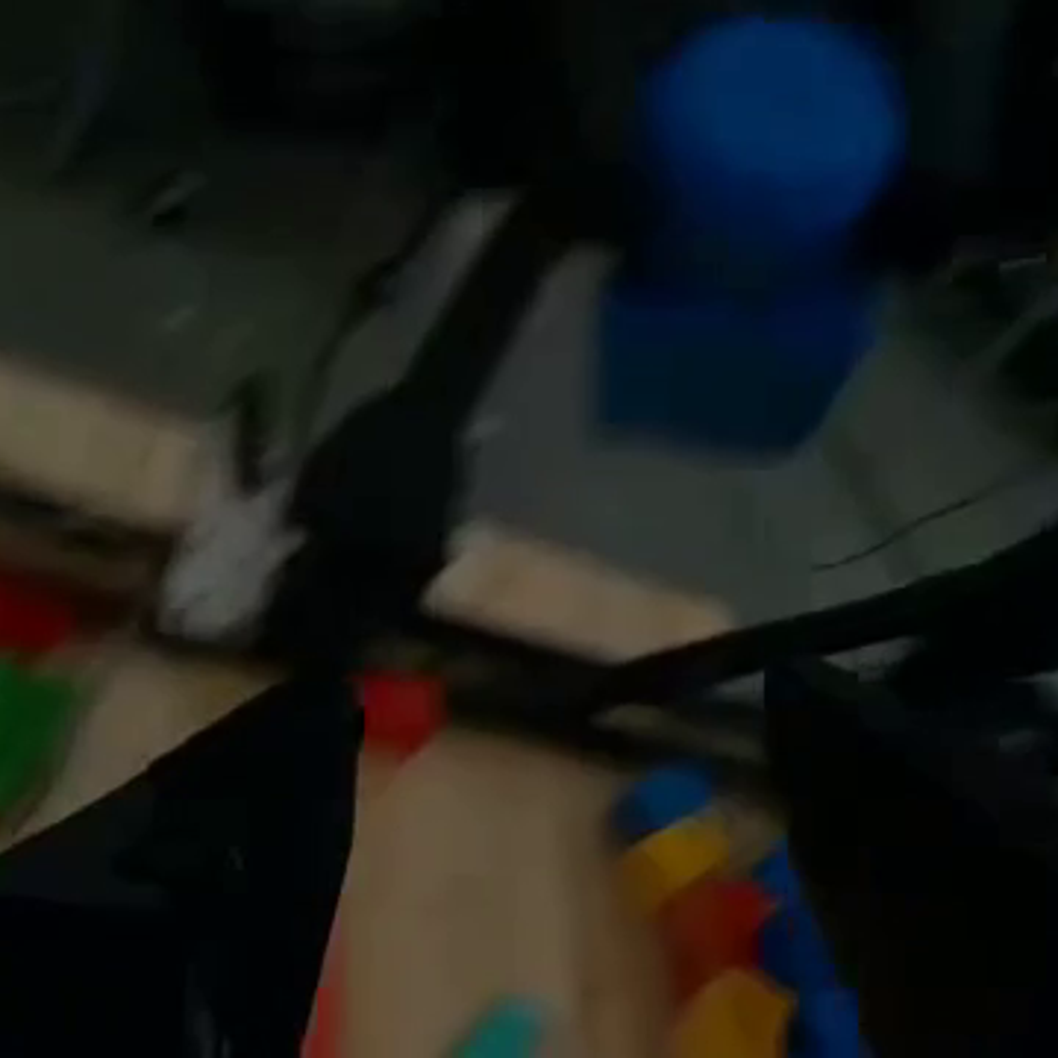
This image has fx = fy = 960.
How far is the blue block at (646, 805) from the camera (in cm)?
60.6
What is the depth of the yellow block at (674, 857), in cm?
58.8
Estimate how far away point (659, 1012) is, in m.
0.507
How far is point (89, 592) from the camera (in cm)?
50.4
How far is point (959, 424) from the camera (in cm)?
386.1
